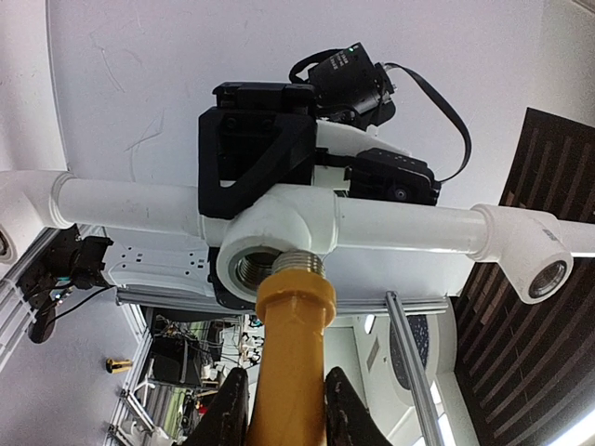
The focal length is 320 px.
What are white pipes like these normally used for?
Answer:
Carrying water
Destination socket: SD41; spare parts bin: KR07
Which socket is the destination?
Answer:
SD41
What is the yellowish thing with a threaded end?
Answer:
A brass-gold faucet or pipe fitting
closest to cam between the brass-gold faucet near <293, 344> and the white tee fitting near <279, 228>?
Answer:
brass-gold faucet
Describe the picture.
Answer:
A gripper's black fingers hold a brass-gold threaded piece near the open socket of a white pipe fitting, with black clamp-like devices, metal framing and cables around it.
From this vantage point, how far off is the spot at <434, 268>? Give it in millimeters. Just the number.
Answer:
730
